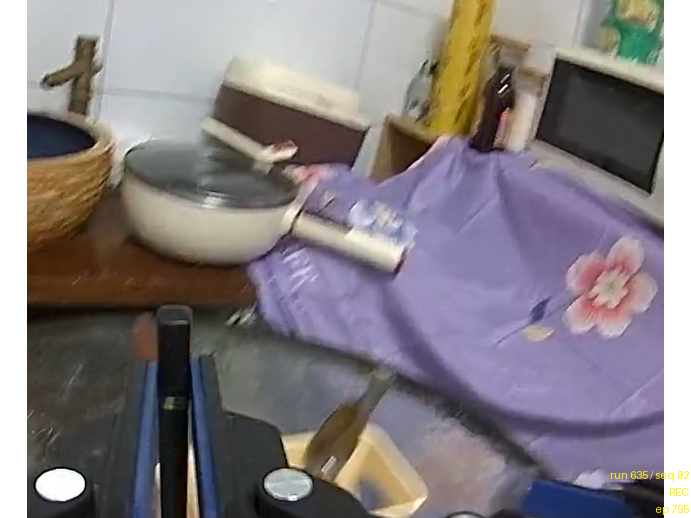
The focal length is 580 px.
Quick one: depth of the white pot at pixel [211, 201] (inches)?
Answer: Roughly 31.7 inches
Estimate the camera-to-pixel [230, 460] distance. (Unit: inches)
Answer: Roughly 3.5 inches
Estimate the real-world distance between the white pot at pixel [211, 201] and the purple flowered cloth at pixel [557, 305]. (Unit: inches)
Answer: Roughly 23.5 inches
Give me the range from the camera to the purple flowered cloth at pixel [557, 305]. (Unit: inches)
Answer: Roughly 37.4 inches
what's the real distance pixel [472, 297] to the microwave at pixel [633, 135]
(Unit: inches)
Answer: Roughly 16.8 inches
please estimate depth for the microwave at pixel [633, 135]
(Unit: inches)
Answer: Roughly 38.0 inches
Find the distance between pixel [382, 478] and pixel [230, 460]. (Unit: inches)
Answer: Roughly 11.3 inches
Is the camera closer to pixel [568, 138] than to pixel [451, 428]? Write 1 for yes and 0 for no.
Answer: 0
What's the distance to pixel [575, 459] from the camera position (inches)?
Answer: Roughly 30.8 inches
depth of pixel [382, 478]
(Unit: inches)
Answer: Roughly 13.9 inches
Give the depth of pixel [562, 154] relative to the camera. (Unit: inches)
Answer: Roughly 43.9 inches
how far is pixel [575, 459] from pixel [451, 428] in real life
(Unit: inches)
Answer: Roughly 10.5 inches
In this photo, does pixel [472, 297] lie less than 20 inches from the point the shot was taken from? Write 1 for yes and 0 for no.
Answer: 0
